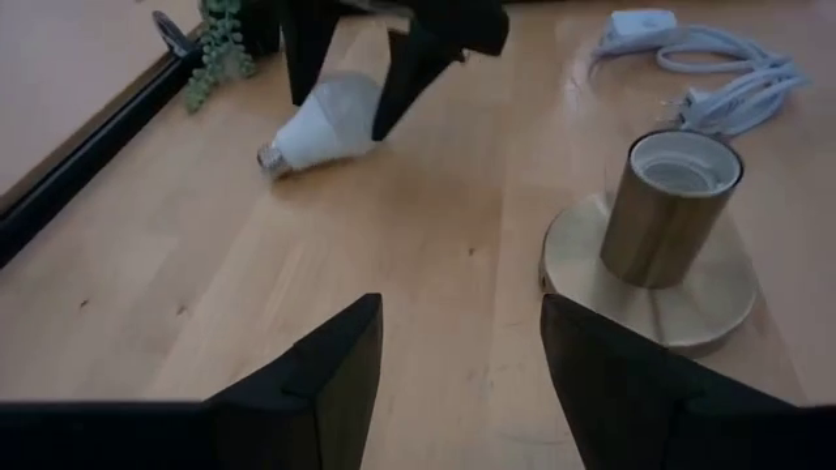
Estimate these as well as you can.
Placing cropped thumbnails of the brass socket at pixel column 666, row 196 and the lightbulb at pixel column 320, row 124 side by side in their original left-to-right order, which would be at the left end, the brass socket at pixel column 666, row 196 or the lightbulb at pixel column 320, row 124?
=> the lightbulb
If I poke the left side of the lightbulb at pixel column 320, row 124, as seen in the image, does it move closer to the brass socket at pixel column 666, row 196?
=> yes
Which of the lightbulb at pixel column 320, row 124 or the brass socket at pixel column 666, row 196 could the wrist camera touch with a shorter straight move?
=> the brass socket
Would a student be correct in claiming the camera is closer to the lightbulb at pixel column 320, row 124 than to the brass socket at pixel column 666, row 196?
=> no
